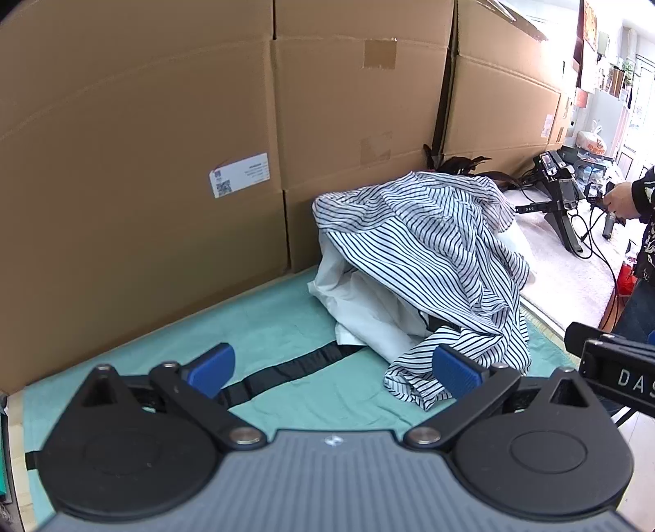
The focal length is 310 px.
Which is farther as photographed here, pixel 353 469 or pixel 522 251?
pixel 522 251

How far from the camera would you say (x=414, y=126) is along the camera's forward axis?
489mm

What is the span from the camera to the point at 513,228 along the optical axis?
53.9cm

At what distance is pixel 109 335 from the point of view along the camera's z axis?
0.390 m

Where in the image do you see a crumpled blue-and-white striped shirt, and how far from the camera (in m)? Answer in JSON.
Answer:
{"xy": [442, 254], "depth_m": 0.406}

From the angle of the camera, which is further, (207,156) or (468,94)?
(468,94)

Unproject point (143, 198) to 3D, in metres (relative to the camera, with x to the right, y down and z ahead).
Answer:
(-0.231, -0.093, 0.313)

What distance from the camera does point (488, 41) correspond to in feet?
1.407

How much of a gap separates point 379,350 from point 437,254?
0.155 meters

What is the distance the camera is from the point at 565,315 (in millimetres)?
451

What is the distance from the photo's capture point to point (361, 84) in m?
0.381

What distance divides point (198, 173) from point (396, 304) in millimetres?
315

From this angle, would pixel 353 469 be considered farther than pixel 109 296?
No

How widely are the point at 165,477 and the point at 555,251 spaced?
0.763 m

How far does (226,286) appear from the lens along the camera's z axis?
47.9cm

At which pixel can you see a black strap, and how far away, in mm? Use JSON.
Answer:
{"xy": [287, 370], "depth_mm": 415}

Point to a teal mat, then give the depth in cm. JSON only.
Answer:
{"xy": [266, 327], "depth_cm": 46.9}

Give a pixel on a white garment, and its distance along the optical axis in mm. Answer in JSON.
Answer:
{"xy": [369, 299], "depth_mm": 441}

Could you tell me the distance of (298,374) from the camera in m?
0.411

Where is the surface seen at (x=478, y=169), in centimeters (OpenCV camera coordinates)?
(33.8, -25.1, 64.2)

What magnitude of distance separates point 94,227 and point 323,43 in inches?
14.39
